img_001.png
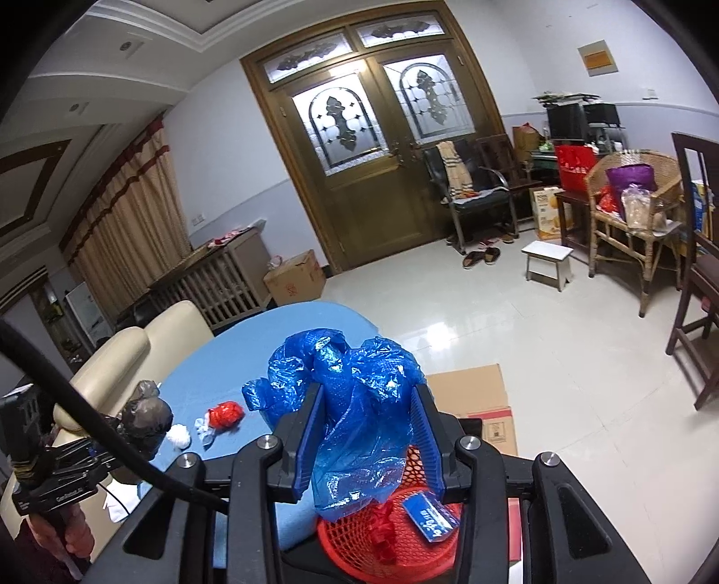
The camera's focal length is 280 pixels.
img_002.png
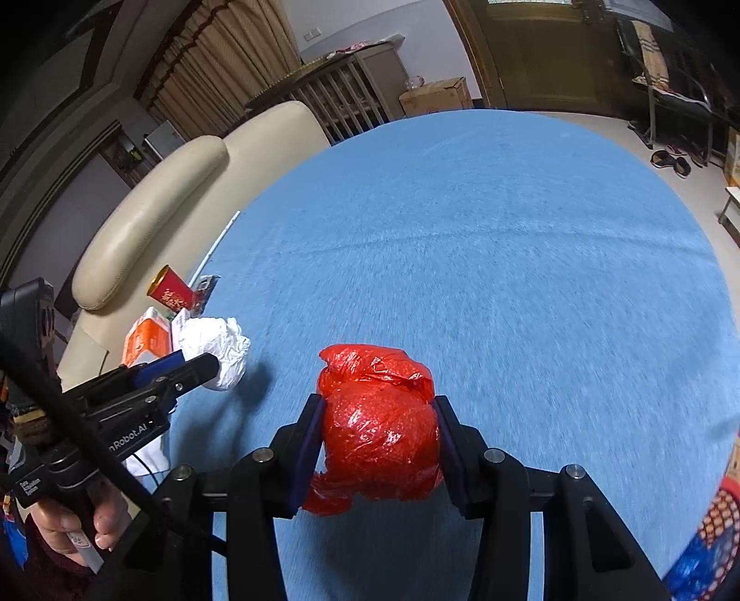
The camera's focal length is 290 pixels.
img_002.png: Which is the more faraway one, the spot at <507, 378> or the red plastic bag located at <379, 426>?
spot at <507, 378>

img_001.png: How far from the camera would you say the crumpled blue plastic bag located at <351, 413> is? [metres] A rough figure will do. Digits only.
0.11

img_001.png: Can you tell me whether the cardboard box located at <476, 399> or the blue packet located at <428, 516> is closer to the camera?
blue packet

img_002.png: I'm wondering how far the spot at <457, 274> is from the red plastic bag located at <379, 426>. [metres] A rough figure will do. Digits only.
0.17

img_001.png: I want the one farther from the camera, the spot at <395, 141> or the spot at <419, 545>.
spot at <395, 141>

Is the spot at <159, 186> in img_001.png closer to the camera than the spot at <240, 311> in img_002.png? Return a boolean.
false

